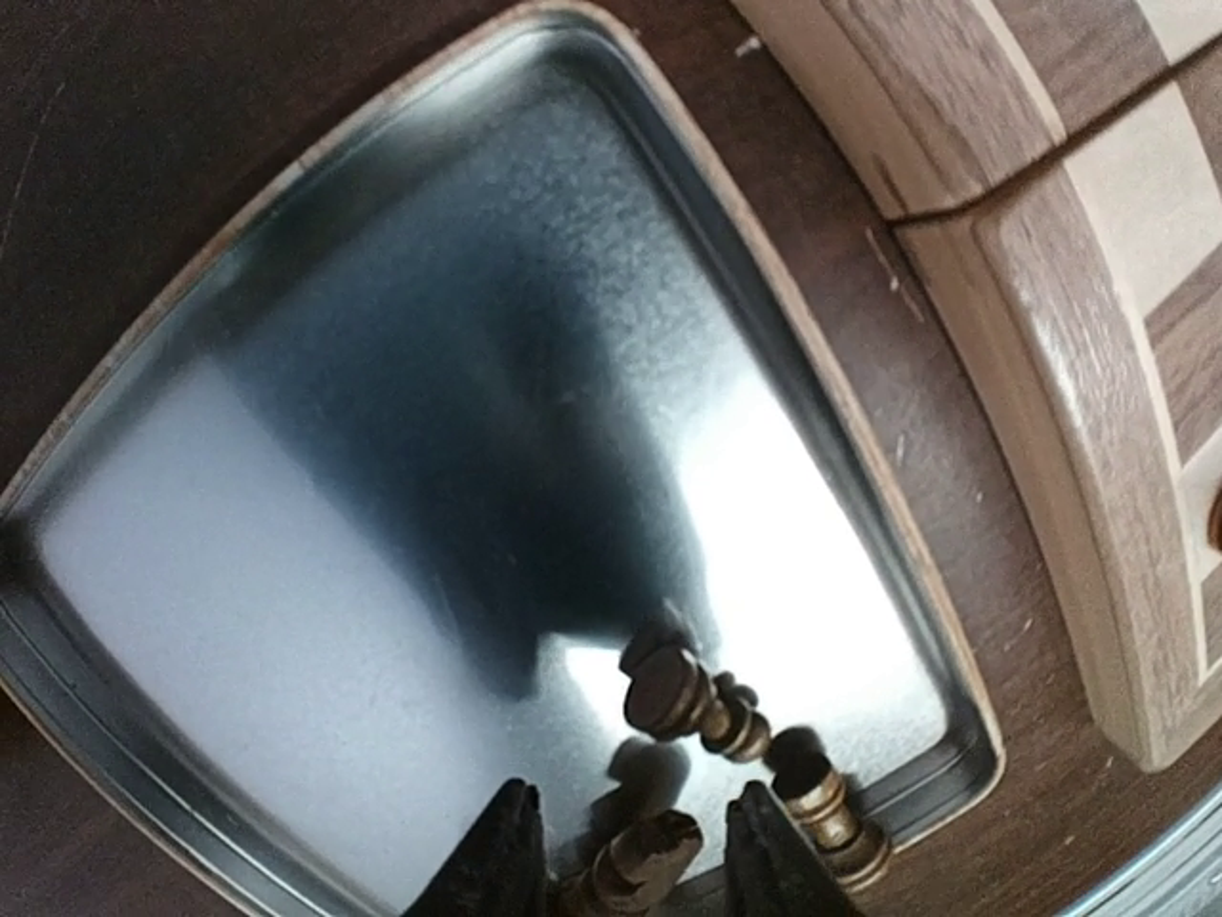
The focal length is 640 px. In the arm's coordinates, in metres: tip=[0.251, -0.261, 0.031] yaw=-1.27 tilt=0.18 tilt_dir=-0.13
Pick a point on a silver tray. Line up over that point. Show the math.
Silver tray: at (478, 405)
Going straight down, the gripper lands at: (625, 725)
Error right in the image ~ -0.023 m
Error up in the image ~ 0.061 m
Image right, in the arm's axes = (cos(yaw), sin(yaw)) = (cos(-1.27), sin(-1.27)) = (0.296, -0.955)
Image up, in the arm's axes = (-sin(yaw), cos(yaw)) = (0.955, 0.296)
Move = error right * image right + error up * image up = -0.023 * (0.296, -0.955) + 0.061 * (0.955, 0.296) = (0.051, 0.040) m
New position = tip + move = (0.251, -0.261) + (0.051, 0.040) = (0.302, -0.221) m
Distance to move = sqrt(0.051**2 + 0.040**2) = 0.065 m
Lined up already (within 0.02 m)? 0.065 >= 0.02, so no
